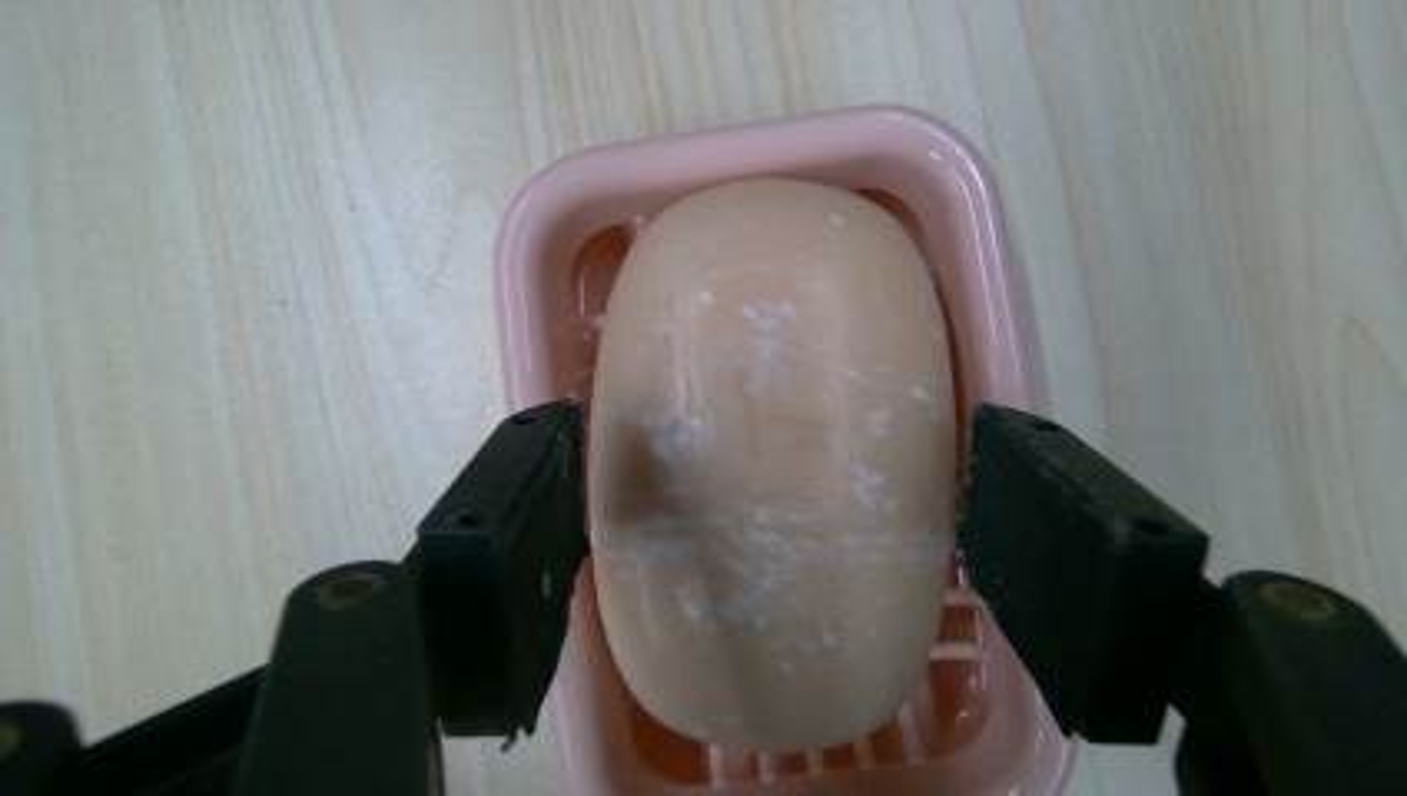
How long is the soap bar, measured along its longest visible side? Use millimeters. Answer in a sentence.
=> Based on the photo, the length of the soap bar is estimated at 83 millimeters.
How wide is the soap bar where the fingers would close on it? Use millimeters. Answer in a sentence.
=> The real-world width of the soap bar is close to 47 millimeters.
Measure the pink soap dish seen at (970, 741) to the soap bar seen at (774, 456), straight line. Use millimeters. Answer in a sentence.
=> The Euclidean distance from the pink soap dish seen at (970, 741) to the soap bar seen at (774, 456) measures 74 millimeters.
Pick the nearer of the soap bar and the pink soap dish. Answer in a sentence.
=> Between the soap bar and the pink soap dish, the one that comes first in depth is the soap bar.
